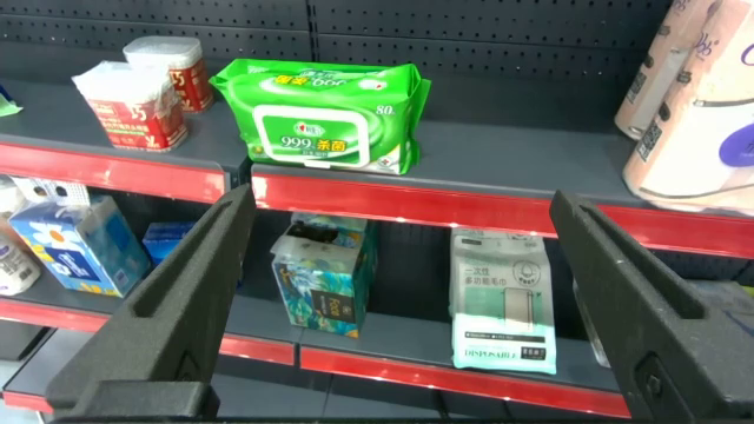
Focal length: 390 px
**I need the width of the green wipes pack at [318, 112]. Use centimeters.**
10.4 centimeters

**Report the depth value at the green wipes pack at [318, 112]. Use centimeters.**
36.0 centimeters

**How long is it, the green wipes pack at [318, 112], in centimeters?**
18.3 centimeters

